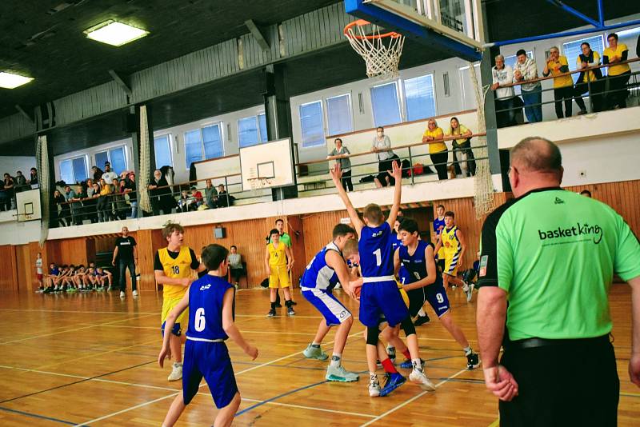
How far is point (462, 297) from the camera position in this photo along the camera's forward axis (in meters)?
12.0

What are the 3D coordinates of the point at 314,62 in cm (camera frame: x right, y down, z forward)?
(-17, -480, 1780)

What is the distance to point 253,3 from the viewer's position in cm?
1531

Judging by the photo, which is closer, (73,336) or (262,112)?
(73,336)

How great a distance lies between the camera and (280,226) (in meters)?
13.2

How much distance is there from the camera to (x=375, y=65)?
9672 mm

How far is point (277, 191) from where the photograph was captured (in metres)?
17.3

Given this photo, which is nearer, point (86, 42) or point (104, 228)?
point (86, 42)

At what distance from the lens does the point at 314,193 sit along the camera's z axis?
18844 mm

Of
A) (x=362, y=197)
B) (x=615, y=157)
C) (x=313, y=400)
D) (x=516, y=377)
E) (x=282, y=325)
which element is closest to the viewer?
(x=516, y=377)

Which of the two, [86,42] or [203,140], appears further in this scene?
[203,140]

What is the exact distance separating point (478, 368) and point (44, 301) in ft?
57.8

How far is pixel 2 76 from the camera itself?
1941 centimetres

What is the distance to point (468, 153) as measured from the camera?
1489 centimetres

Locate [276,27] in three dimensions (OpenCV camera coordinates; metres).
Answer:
(-1.32, -5.63, 16.91)

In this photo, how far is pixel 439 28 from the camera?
269 inches

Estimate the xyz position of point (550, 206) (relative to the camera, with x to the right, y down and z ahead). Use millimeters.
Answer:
(944, -28, 2285)

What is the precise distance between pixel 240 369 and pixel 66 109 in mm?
19492

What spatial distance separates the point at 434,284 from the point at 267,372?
2.26m

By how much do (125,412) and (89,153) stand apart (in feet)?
89.7

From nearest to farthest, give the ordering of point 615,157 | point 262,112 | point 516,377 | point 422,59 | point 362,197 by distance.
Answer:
point 516,377 < point 615,157 < point 362,197 < point 422,59 < point 262,112

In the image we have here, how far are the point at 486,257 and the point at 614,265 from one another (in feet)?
1.84

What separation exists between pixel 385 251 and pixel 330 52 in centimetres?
1250
